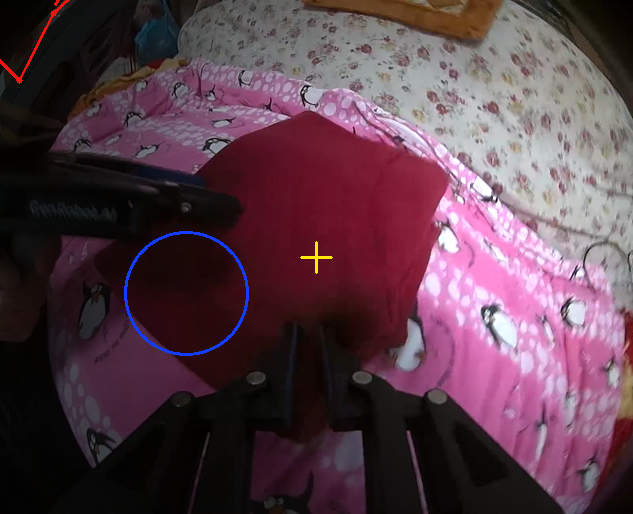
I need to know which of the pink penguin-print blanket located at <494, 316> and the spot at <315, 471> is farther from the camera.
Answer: pink penguin-print blanket located at <494, 316>
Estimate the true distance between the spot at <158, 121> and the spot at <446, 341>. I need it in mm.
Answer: 573
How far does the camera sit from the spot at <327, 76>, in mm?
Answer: 340
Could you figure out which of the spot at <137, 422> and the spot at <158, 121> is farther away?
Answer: spot at <158, 121>
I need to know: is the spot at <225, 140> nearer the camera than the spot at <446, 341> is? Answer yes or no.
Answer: No
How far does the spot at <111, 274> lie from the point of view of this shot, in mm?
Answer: 133
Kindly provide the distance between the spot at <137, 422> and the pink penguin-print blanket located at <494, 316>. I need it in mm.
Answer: 276
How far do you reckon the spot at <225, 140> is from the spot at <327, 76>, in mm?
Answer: 241
